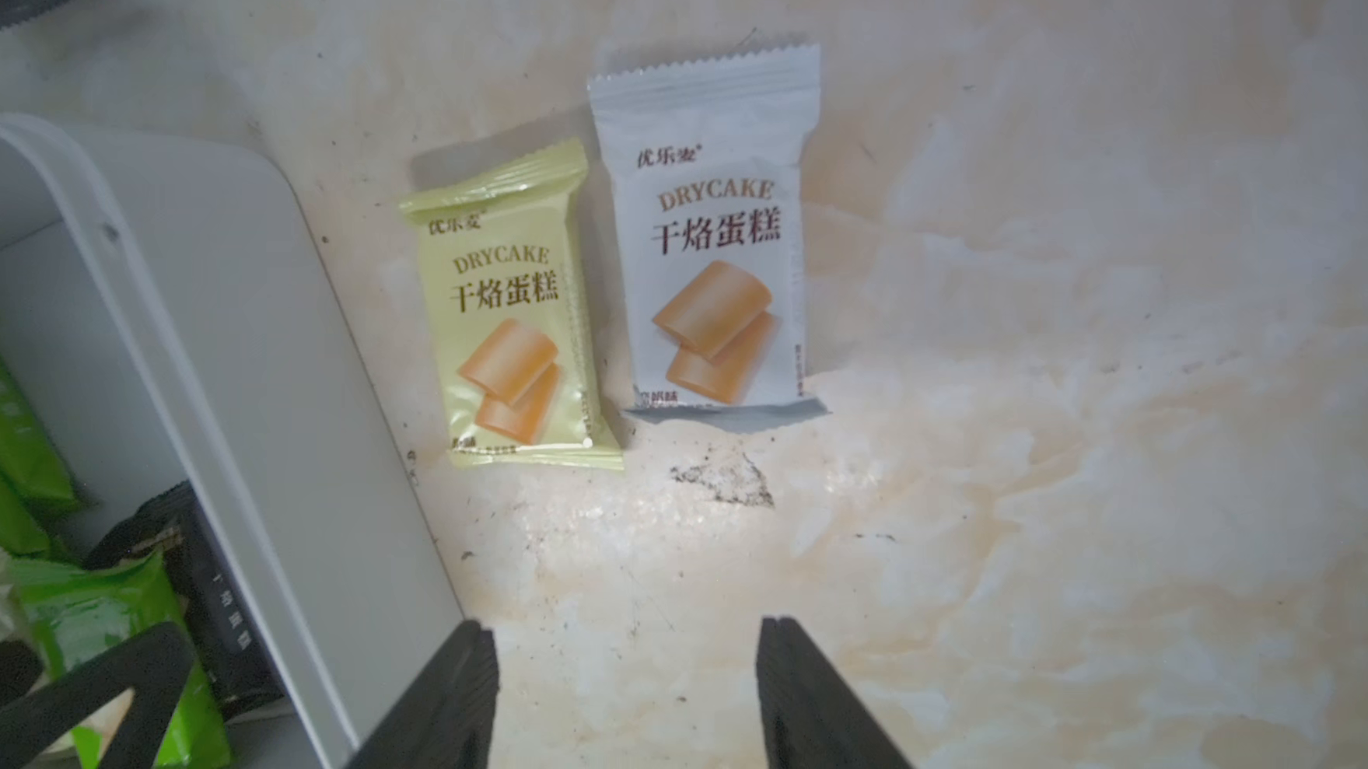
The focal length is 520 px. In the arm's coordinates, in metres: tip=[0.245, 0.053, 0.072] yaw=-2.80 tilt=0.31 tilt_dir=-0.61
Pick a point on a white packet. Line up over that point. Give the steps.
White packet: at (704, 129)
Where the gripper would land: (672, 458)
Error right in the image ≈ 0.007 m
Error up in the image ≈ 0.086 m
Image right, in the arm's axes = (cos(yaw), sin(yaw)) = (cos(-2.80), sin(-2.80)) = (-0.942, -0.335)
Image up, in the arm's axes = (-sin(yaw), cos(yaw)) = (0.335, -0.942)
Move = error right × image right + error up × image up = 0.007 × (-0.942, -0.335) + 0.086 × (0.335, -0.942) = (0.022, -0.083) m
Target = tip + move = (0.245, 0.053) + (0.022, -0.083) = (0.267, -0.030) m
Length of the move = √(0.022² + (-0.083)²) = 0.086 m
Already lined up (within 0.02 m)? 0.086 ≥ 0.02, so no
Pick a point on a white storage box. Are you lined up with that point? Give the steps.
White storage box: at (124, 252)
Where the gripper would land: (672, 458)
Error right in the image ≈ -0.114 m
Error up in the image ≈ 0.059 m
Image right, in the arm's axes = (cos(yaw), sin(yaw)) = (cos(-2.80), sin(-2.80)) = (-0.942, -0.335)
Image up, in the arm's axes = (-sin(yaw), cos(yaw)) = (0.335, -0.942)
Move = error right × image right + error up × image up = -0.114 × (-0.942, -0.335) + 0.059 × (0.335, -0.942) = (0.127, -0.017) m
Target = tip + move = (0.245, 0.053) + (0.127, -0.017) = (0.372, 0.036) m
Length of the move = √(0.127² + (-0.017)²) = 0.128 m
Lined up (within 0.02 m)? 0.128 ≥ 0.02, so no
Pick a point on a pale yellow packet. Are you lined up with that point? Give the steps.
Pale yellow packet: at (497, 232)
Where the gripper would land: (672, 458)
Error right in the image ≈ -0.046 m
Error up in the image ≈ 0.062 m
Image right, in the arm's axes = (cos(yaw), sin(yaw)) = (cos(-2.80), sin(-2.80)) = (-0.942, -0.335)
Image up, in the arm's axes = (-sin(yaw), cos(yaw)) = (0.335, -0.942)
Move = error right × image right + error up × image up = -0.046 × (-0.942, -0.335) + 0.062 × (0.335, -0.942) = (0.064, -0.043) m
Target = tip + move = (0.245, 0.053) + (0.064, -0.043) = (0.309, 0.010) m
Length of the move = √(0.064² + (-0.043)²) = 0.077 m
Lined up (within 0.02 m)? 0.077 ≥ 0.02, so no
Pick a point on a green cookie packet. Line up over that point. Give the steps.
Green cookie packet: at (88, 611)
Where the gripper would land: (672, 458)
Error right in the image ≈ -0.183 m
Error up in the image ≈ -0.051 m
Image right, in the arm's axes = (cos(yaw), sin(yaw)) = (cos(-2.80), sin(-2.80)) = (-0.942, -0.335)
Image up, in the arm's axes = (-sin(yaw), cos(yaw)) = (0.335, -0.942)
Move = error right × image right + error up × image up = -0.183 × (-0.942, -0.335) + (-0.051) × (0.335, -0.942) = (0.155, 0.109) m
Target = tip + move = (0.245, 0.053) + (0.155, 0.109) = (0.400, 0.162) m
Length of the move = √(0.155² + 0.109²) = 0.189 m
Already lined up (within 0.02 m)? 0.189 ≥ 0.02, so no
